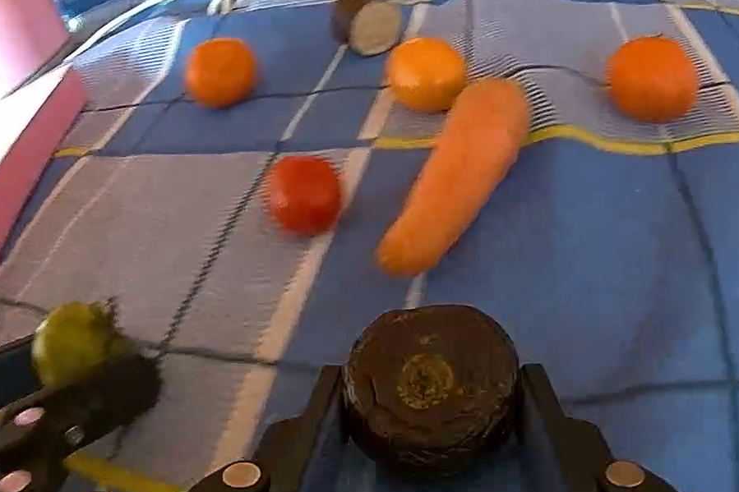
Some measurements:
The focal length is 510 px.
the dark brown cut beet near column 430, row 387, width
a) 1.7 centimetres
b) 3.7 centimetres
b) 3.7 centimetres

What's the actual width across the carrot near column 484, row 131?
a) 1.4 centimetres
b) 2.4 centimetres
b) 2.4 centimetres

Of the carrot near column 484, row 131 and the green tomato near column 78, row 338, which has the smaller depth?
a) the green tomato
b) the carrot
a) the green tomato

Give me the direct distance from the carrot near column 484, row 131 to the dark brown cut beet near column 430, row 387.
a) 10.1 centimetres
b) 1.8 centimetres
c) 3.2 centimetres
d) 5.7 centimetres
a) 10.1 centimetres

